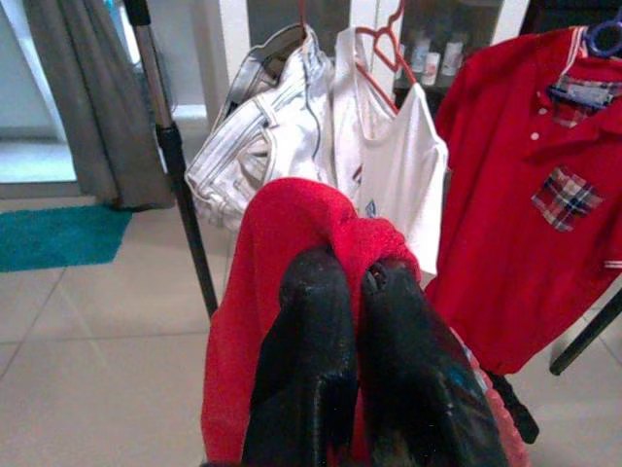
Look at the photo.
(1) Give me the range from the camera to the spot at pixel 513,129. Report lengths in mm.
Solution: 632 mm, roughly.
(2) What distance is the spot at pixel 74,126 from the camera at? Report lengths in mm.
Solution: Maybe 1197 mm.
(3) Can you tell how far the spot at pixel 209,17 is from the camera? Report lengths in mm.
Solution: About 960 mm from the camera.
